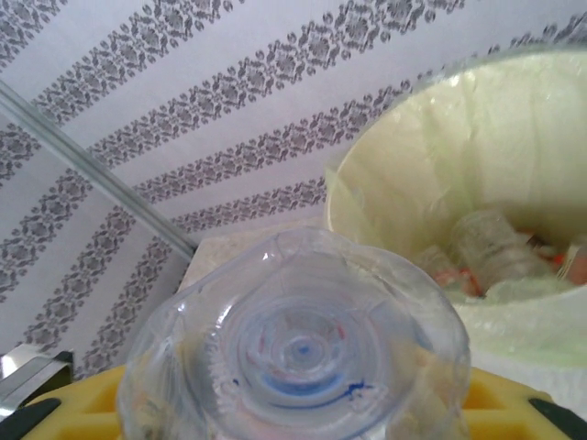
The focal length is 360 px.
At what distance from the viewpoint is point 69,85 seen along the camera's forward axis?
69.2 cm

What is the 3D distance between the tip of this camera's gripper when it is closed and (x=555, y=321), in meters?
0.178

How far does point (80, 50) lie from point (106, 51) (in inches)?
2.12

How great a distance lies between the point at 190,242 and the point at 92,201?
285mm

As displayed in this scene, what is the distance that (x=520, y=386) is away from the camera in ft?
0.221

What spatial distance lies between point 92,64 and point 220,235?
49.8cm

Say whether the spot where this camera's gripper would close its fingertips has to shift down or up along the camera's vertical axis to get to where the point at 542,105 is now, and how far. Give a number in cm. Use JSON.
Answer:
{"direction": "up", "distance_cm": 15.0}

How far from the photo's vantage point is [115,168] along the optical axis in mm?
868

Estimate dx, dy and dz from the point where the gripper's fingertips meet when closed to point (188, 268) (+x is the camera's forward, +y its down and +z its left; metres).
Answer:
(0.890, 0.085, 0.288)

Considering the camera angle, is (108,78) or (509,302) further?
(108,78)

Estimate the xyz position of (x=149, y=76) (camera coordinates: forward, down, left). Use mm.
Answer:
(633, -260, 256)

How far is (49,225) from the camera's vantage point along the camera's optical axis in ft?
2.548

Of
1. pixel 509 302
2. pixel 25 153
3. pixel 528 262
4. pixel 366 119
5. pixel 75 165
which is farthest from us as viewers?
pixel 75 165

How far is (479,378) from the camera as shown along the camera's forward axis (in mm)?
70

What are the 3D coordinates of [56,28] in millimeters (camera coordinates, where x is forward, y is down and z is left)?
(600, -328, 399)

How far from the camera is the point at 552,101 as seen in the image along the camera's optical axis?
335mm

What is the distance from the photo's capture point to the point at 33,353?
235 millimetres

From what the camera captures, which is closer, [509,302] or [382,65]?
[509,302]

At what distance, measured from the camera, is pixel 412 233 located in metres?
0.455

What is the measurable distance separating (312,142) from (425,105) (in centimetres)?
29.9

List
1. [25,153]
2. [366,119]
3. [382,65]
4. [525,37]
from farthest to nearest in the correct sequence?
[25,153], [366,119], [382,65], [525,37]

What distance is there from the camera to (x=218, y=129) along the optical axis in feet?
2.268

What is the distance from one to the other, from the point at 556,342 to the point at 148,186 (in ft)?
2.856

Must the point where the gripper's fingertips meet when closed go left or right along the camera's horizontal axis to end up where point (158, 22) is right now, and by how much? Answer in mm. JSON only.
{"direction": "left", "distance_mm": 209}

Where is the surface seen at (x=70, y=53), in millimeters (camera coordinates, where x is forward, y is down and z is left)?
(633, -303, 397)

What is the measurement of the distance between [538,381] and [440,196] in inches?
8.83
